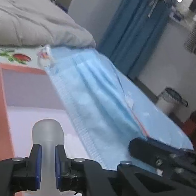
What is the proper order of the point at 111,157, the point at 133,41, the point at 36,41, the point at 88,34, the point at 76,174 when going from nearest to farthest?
the point at 76,174, the point at 111,157, the point at 36,41, the point at 88,34, the point at 133,41

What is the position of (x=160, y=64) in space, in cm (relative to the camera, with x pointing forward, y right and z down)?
(243.7, 75.7, -38.2)

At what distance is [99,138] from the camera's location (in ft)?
0.65

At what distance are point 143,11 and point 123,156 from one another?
2.37 m

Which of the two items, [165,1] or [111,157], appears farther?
[165,1]

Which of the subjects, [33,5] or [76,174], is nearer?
[76,174]

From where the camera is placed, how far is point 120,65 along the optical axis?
2.56 meters

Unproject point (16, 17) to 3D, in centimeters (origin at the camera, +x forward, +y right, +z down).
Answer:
(75.3, -30.7, -32.1)

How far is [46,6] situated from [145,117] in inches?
32.34

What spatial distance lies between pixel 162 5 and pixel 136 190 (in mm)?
2361

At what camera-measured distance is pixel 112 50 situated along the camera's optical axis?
2.67 metres

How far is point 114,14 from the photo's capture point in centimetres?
246.8

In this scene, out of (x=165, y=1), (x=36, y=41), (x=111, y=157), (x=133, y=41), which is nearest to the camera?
(x=111, y=157)

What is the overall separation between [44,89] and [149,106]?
523 millimetres

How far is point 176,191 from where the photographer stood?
73mm

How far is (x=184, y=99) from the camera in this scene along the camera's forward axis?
228.8 cm

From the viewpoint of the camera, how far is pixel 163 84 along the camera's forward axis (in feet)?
8.04

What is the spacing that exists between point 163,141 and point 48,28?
66.9cm

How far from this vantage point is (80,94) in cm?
20.5

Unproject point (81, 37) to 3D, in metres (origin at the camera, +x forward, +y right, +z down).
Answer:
(1.073, -0.076, -0.310)

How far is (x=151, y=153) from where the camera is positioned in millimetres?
174

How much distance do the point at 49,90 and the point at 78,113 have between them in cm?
34.6

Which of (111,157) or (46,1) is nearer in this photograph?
(111,157)
